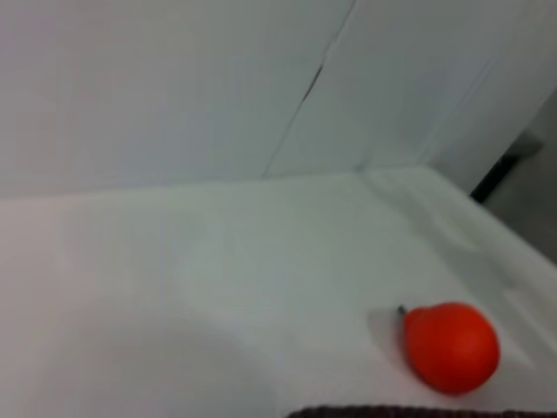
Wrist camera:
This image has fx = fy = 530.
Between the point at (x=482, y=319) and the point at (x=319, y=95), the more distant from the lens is the point at (x=319, y=95).
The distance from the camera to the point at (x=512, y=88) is 787mm.
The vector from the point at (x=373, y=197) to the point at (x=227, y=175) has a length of 205mm.
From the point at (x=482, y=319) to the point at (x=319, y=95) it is 264mm.
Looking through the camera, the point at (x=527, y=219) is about 1277mm away.
